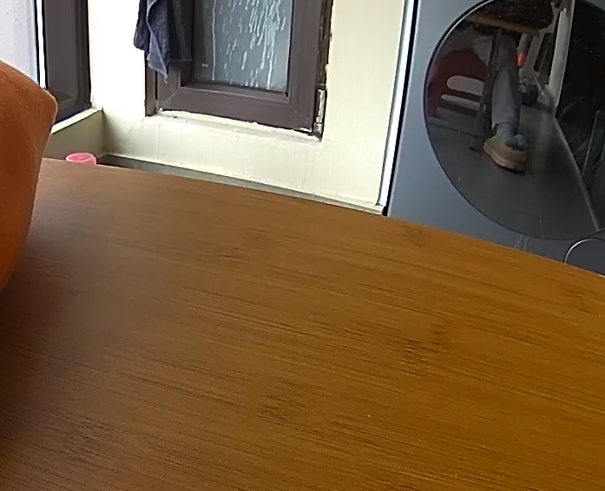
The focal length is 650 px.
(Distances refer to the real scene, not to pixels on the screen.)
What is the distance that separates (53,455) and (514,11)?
1.301 meters

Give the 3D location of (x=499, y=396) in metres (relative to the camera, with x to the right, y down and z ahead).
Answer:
(0.073, 0.051, 0.226)

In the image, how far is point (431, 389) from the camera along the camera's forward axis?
0.222 m

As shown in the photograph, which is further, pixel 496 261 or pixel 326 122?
pixel 326 122

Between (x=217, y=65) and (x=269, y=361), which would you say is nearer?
(x=269, y=361)

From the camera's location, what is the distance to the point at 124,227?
30.1 centimetres

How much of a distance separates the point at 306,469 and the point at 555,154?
1.296 m

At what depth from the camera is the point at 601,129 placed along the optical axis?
1.270 metres

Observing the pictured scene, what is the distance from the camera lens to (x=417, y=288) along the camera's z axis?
28.5cm

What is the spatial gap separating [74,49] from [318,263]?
4.949 feet

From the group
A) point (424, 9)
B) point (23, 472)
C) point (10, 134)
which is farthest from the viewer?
point (424, 9)

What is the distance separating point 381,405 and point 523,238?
4.264 ft

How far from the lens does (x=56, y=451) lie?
0.167 m

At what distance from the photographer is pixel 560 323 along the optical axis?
279 mm

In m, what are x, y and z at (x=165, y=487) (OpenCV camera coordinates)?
(-0.036, 0.065, 0.163)

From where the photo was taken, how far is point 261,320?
9.68 inches

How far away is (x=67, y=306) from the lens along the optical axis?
235 mm
